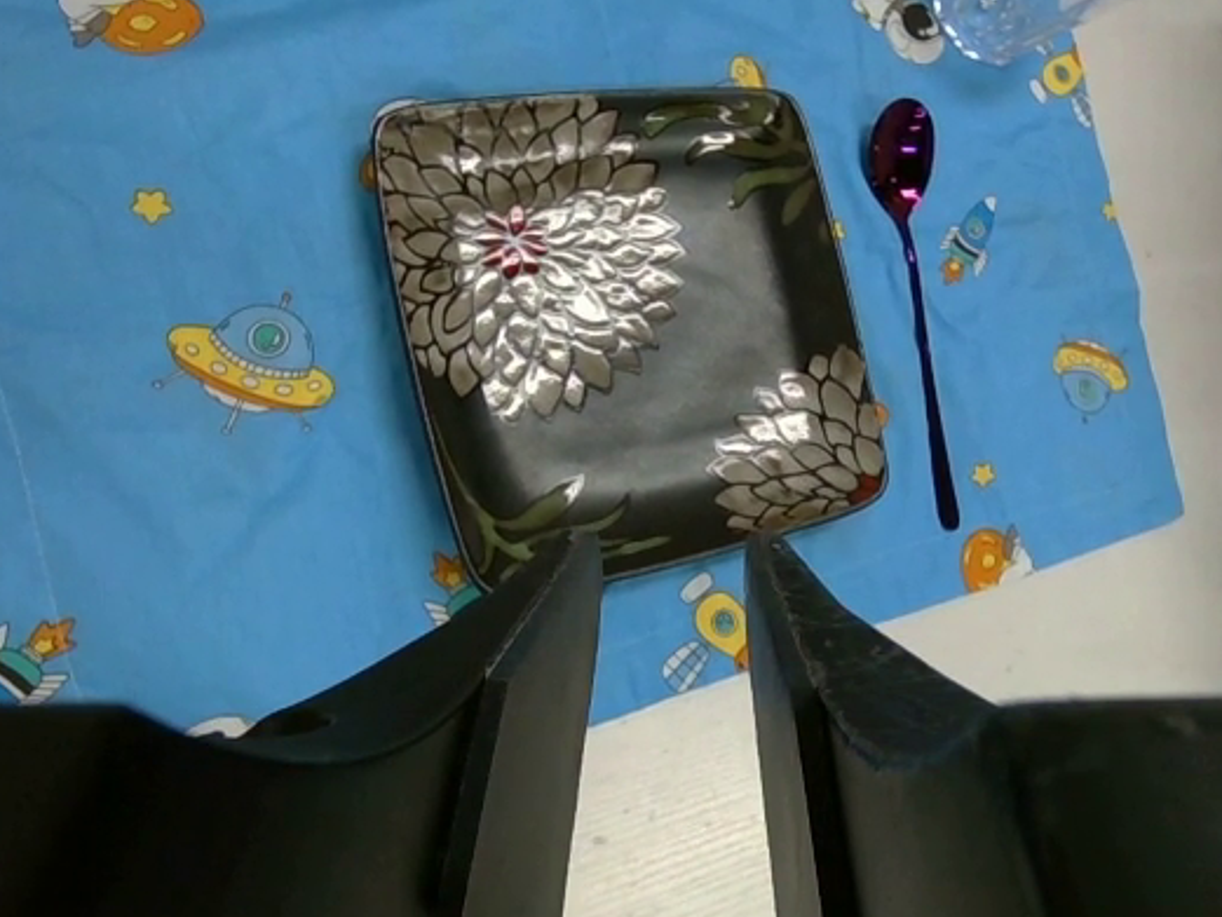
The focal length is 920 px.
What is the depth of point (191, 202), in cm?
33.0
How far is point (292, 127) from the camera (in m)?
0.346
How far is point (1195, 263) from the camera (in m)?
0.538
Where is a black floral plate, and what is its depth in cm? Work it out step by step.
Pixel: (627, 313)
Edge pixels: (574, 98), (685, 559)
Span in the image = sqrt((685 - 574)^2 + (559 - 98)^2) = 474 px
Physical span ≈ 19.3 cm
Distance = focal length * physical span / span in the image = 920 * 19.3 / 474 = 37.5 cm
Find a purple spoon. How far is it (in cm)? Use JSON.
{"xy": [901, 144], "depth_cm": 43.5}
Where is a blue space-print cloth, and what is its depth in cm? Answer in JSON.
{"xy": [177, 50], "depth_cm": 33.3}
